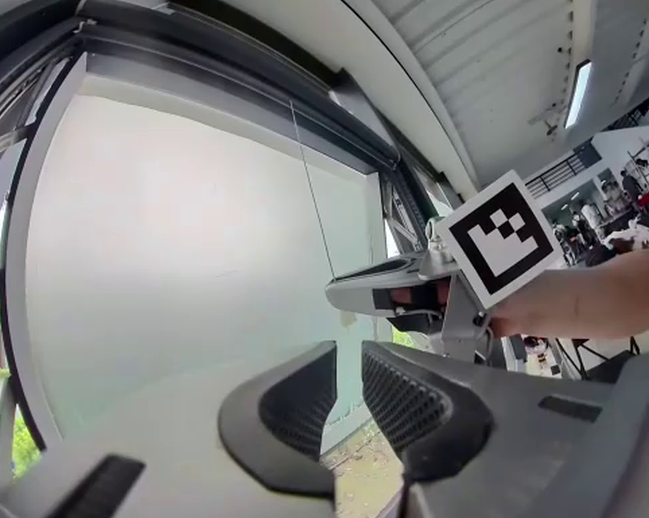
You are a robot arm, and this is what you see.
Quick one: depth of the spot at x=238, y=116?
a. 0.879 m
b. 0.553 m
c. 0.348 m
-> c
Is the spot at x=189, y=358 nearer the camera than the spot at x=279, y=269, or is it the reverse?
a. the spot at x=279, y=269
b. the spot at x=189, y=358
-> b
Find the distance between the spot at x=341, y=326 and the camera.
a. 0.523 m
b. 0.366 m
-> a
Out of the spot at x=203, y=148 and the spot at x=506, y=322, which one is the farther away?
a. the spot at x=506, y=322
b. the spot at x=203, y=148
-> b
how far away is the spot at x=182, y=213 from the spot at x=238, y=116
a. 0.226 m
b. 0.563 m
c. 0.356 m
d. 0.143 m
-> a
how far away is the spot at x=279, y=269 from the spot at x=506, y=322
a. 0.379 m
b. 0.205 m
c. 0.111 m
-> a
